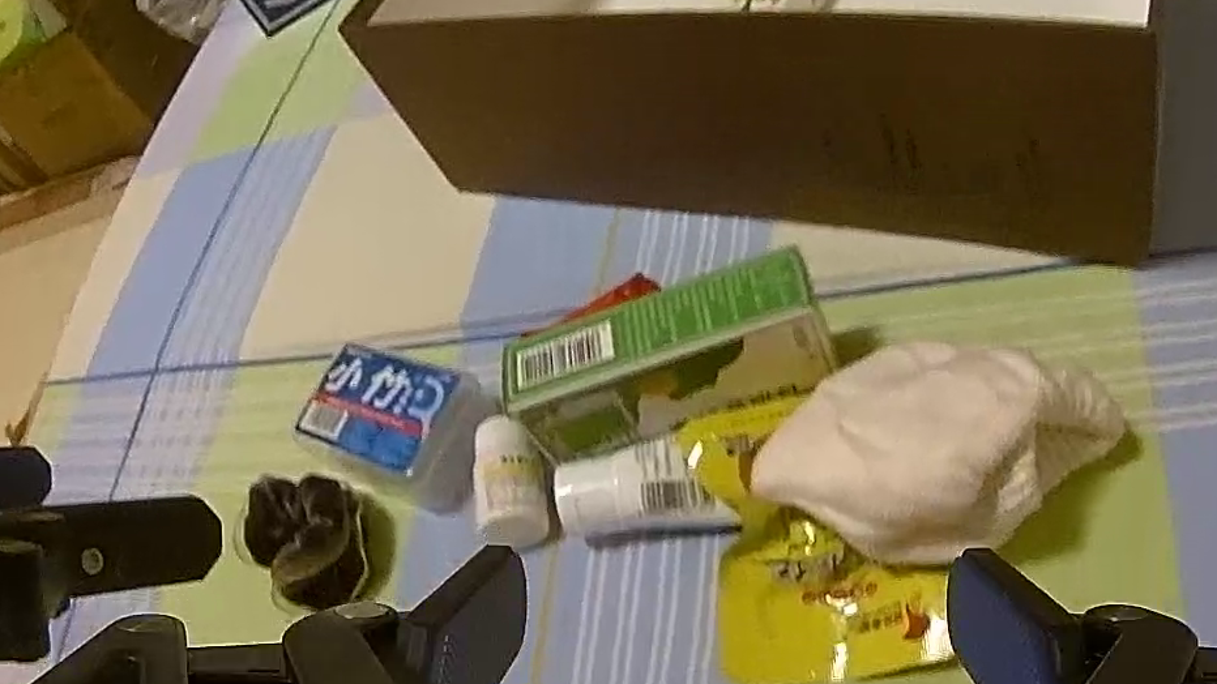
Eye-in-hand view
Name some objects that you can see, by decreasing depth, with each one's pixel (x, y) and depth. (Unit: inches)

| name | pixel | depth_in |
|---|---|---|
| blue milk box | [414, 423] | 14.9 |
| small white bottle | [509, 471] | 14.1 |
| dark brown scrunchie | [308, 531] | 14.1 |
| small white bottle | [650, 486] | 13.3 |
| green carton | [643, 367] | 13.1 |
| white cloth | [921, 453] | 10.9 |

